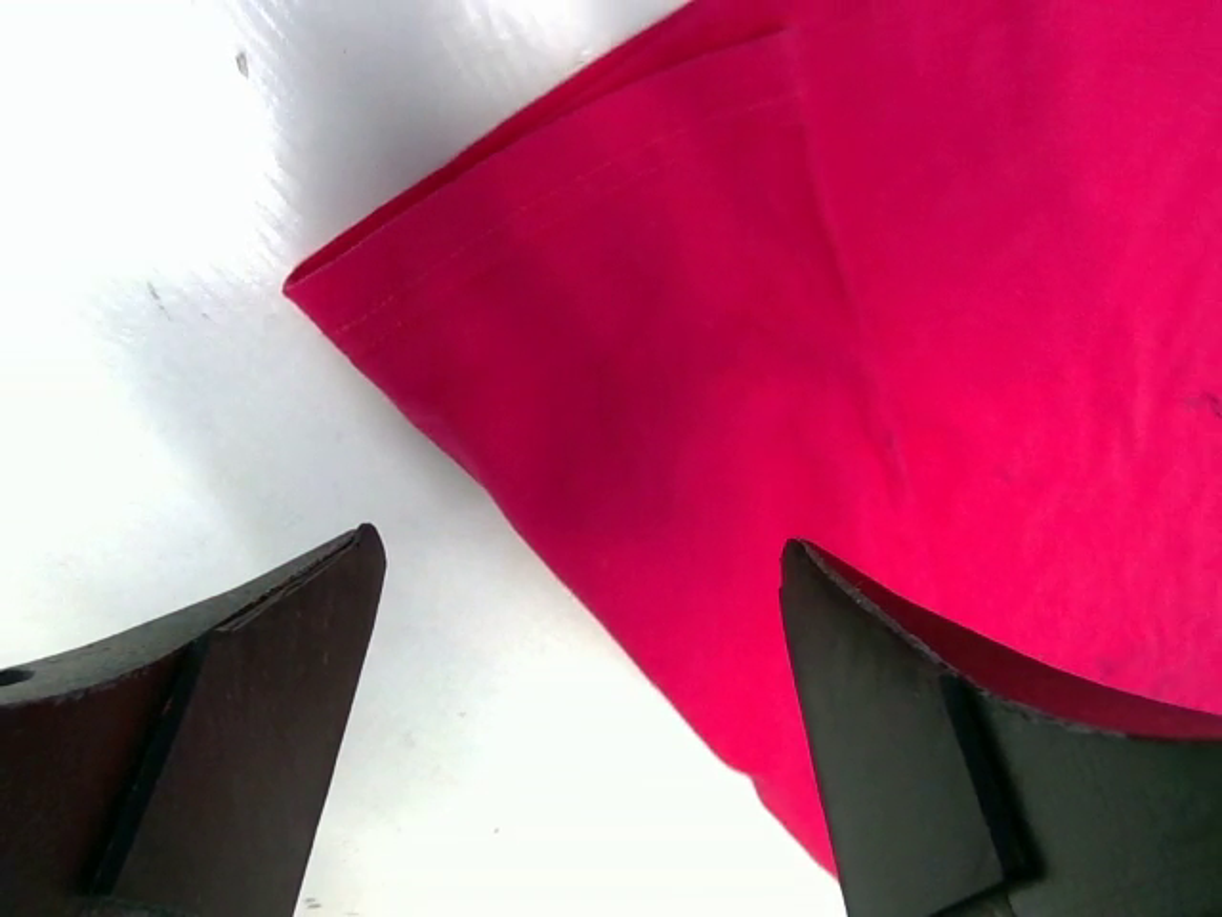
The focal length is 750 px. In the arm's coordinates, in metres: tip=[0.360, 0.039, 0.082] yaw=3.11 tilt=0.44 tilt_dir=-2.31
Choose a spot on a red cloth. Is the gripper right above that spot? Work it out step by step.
Red cloth: at (854, 277)
Where the gripper would land: (517, 403)
Error right in the picture ≈ 0.098 m
Error up in the picture ≈ 0.028 m
Picture right, in the arm's axes = (cos(yaw), sin(yaw)) = (cos(3.11), sin(3.11)) = (-1.000, 0.032)
Picture up, in the arm's axes = (-sin(yaw), cos(yaw)) = (-0.032, -1.000)
Move = error right × picture right + error up × picture up = 0.098 × (-1.000, 0.032) + 0.028 × (-0.032, -1.000) = (-0.099, -0.025) m
New position = tip + move = (0.360, 0.039) + (-0.099, -0.025) = (0.261, 0.014) m
Distance to move = √((-0.099)² + (-0.025)²) = 0.102 m
Lined up (within 0.02 m)? 0.102 ≥ 0.02, so no
